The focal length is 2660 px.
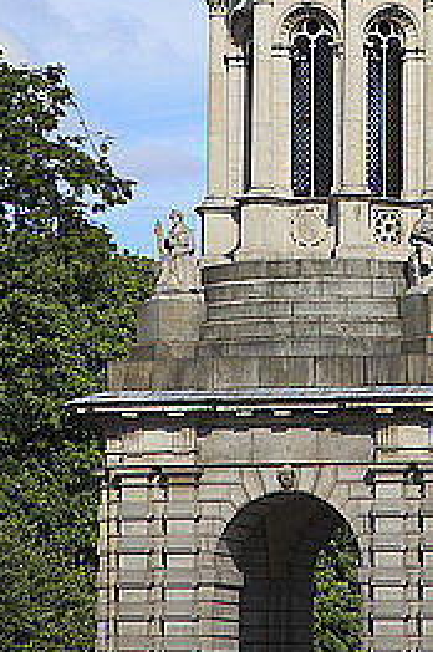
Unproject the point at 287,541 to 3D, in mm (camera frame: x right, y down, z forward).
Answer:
(1470, 4446, 55282)

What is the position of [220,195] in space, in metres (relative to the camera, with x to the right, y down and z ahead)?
(0.08, -2.72, 55.51)

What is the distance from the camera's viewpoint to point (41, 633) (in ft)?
212

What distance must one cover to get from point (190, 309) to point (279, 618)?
6.87 meters

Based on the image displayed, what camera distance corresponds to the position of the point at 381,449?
50.5 metres

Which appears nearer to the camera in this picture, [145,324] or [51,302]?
[145,324]

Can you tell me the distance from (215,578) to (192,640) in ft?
4.22

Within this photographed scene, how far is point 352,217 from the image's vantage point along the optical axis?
2120 inches

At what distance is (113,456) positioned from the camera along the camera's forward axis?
5229 centimetres

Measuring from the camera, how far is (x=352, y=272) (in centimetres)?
5310

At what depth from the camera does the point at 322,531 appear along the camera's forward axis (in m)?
56.1

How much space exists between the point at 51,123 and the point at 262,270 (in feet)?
51.2

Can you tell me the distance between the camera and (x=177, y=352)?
173 ft

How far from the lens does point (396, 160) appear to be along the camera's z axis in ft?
183

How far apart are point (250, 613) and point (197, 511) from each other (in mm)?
3571

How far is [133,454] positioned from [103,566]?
2.24 m

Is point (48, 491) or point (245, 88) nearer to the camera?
point (245, 88)

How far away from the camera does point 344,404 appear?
1993 inches

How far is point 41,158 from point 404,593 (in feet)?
51.6

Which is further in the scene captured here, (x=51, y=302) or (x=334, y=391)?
(x=51, y=302)

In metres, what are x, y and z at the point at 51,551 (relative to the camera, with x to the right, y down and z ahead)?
(-4.19, 5.70, 68.05)
